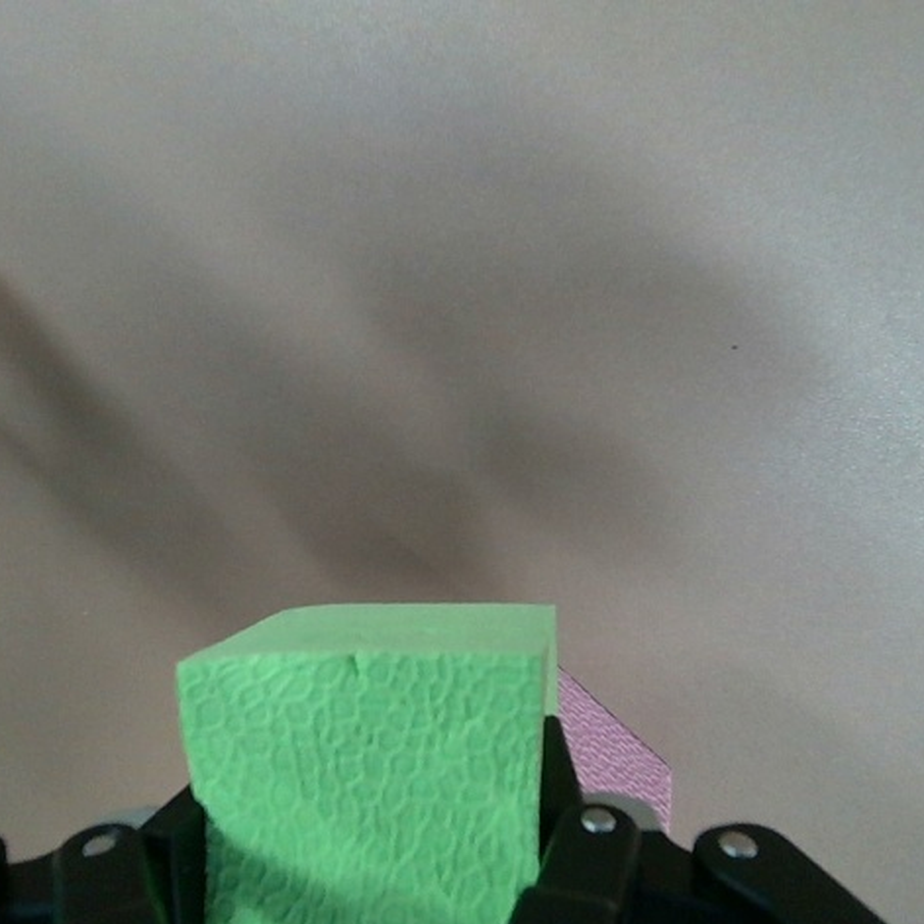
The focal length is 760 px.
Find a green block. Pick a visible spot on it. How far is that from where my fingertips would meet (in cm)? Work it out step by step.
Where the fingertips would meet: pixel (399, 750), depth ≈ 16.4 cm
Green block: pixel (363, 736), depth ≈ 11.6 cm
Ahead = object depth - fingertip depth = 11.6 - 16.4 = -4.8 cm
Right of the fingertips ≈ -0.2 cm
Down from the fingertips ≈ -2.0 cm
Total distance = sqrt(ahead^2 + right^2 + down^2) = sqrt((-4.8)^2 + (-0.2)^2 + (-2.0)^2) = 5.2 cm
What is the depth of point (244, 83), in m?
0.274
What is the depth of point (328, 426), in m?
0.289
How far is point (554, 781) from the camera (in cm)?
12.8
